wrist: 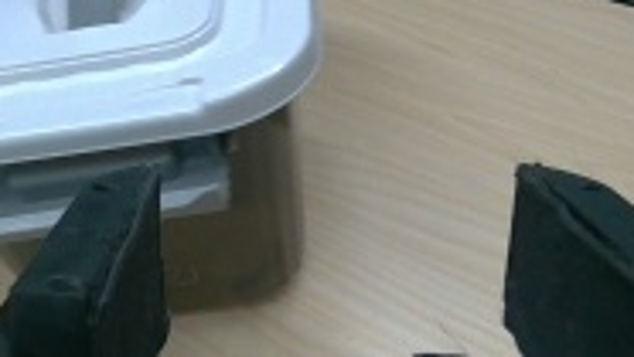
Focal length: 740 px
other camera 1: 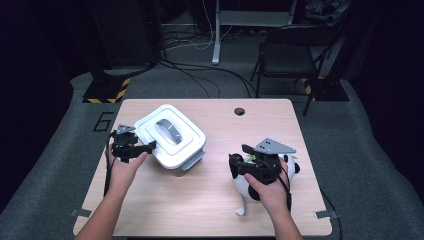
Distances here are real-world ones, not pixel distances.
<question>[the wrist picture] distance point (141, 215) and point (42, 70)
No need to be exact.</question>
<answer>20 centimetres</answer>
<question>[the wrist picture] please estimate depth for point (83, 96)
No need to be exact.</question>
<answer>26 centimetres</answer>
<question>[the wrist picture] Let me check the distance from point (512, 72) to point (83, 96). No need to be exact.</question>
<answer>30 centimetres</answer>
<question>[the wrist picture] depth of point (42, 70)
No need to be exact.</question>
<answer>26 centimetres</answer>
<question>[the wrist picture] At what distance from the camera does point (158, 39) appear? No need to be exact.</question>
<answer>27 centimetres</answer>
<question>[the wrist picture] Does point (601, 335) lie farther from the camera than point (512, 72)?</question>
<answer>nope</answer>
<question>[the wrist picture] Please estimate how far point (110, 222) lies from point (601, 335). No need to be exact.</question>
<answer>6 centimetres</answer>
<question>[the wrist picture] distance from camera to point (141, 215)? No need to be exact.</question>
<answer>9 centimetres</answer>
